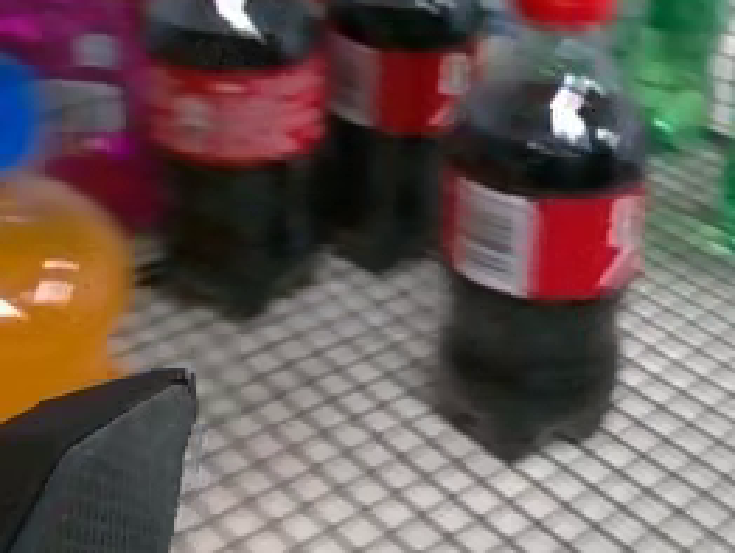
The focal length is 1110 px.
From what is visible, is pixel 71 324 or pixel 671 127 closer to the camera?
pixel 71 324

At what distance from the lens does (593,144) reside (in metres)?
0.302

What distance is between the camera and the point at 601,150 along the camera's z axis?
0.302 metres

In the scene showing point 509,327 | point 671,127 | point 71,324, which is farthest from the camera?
point 671,127

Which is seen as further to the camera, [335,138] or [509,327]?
[335,138]

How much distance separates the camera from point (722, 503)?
321 mm

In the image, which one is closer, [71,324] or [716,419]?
[71,324]

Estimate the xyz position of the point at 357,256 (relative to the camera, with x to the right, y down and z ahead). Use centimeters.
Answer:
(-0.3, -0.7, 42.4)

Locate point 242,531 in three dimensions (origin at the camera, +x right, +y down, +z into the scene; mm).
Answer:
(-34, 72, 311)

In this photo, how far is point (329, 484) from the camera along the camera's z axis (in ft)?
1.077

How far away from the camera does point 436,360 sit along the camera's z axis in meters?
0.380

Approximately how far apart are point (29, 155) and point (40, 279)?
2.4 centimetres

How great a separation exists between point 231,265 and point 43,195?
173 millimetres

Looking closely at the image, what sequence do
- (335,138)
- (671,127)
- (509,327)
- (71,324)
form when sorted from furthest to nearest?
(671,127)
(335,138)
(509,327)
(71,324)

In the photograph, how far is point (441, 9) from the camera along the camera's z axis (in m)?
0.391

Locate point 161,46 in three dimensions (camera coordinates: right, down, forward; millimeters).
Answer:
(-65, -73, 357)

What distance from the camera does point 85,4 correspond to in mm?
408

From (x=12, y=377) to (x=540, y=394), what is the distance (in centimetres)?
16.6

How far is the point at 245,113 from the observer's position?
1.199 feet

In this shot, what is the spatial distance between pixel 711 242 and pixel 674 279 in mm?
36

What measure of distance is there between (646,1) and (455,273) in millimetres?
212

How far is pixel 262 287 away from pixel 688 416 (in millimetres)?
156

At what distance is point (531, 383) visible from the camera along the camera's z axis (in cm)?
33.2
